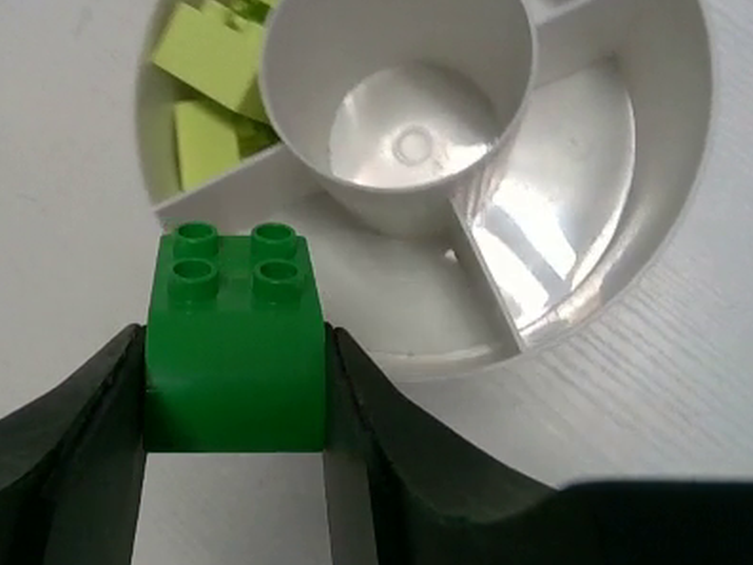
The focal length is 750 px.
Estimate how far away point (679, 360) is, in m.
0.257
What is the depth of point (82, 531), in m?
0.089
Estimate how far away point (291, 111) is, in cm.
18.3
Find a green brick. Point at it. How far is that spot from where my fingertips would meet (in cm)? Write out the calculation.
Where the fingertips would meet: at (239, 345), depth ≈ 14.9 cm
Green brick: at (234, 316), depth ≈ 13.6 cm
Ahead = object depth - fingertip depth = 13.6 - 14.9 = -1.3 cm
Right of the fingertips ≈ 0.0 cm
Down from the fingertips ≈ -0.7 cm
Straight-line distance = sqrt(ahead^2 + right^2 + down^2) = sqrt((-1.3)^2 + 0.0^2 + (-0.7)^2) = 1.5 cm
